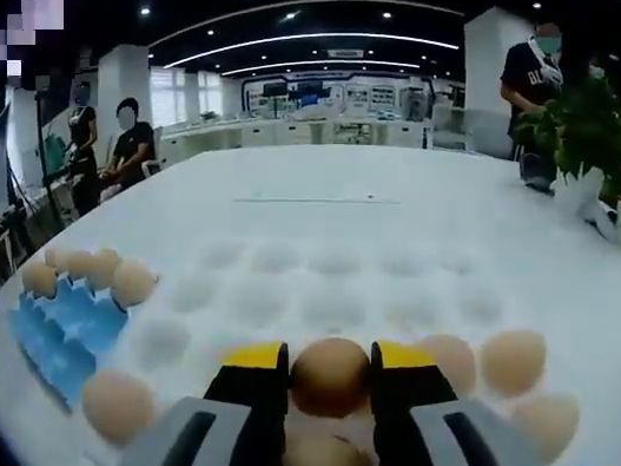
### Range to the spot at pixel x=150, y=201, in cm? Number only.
47.8

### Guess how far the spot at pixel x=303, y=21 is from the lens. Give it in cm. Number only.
340.5

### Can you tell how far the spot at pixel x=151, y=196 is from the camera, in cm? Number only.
50.6

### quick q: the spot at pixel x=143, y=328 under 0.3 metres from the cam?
Yep

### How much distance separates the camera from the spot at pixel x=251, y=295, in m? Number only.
0.175

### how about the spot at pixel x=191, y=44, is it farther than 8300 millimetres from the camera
Nope

